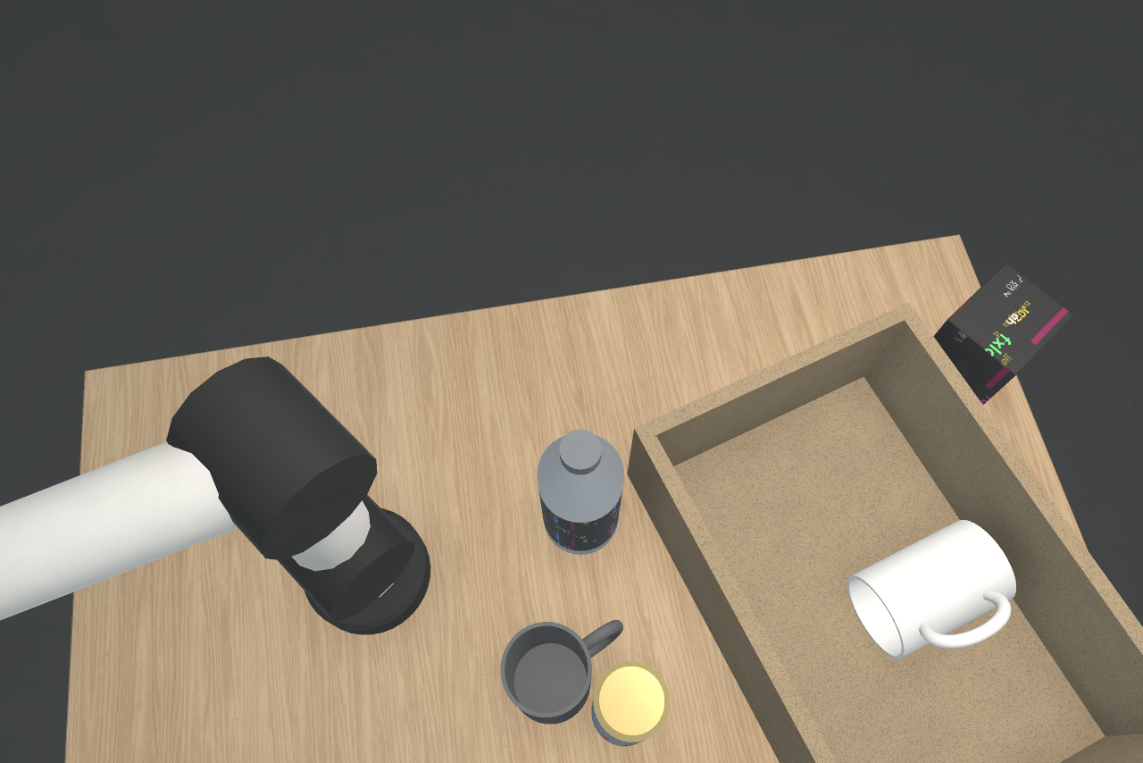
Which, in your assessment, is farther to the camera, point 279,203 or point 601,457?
point 279,203

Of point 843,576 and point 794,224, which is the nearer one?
point 843,576

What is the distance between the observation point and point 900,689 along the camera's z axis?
73.9cm

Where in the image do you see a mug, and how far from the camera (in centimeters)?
[935,591], 69.8 centimeters

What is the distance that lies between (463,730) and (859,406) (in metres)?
0.459

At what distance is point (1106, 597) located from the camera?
652 mm

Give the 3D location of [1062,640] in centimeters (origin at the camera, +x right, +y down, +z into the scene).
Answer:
(39.8, 21.0, 72.3)

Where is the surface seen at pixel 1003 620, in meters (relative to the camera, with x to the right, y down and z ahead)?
(0.325, 0.180, 0.672)

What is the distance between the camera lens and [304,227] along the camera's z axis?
5.521ft

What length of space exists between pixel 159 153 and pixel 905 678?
64.66 inches

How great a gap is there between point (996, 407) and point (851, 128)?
1072mm

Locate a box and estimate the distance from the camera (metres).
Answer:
(1000, 331), 0.733 metres

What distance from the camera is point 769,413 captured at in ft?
2.653

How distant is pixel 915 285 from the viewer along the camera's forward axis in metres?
0.894

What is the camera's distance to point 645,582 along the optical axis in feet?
2.556

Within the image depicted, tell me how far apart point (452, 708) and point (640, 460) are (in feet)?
0.848

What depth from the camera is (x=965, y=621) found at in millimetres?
712

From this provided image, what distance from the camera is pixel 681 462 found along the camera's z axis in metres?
0.819
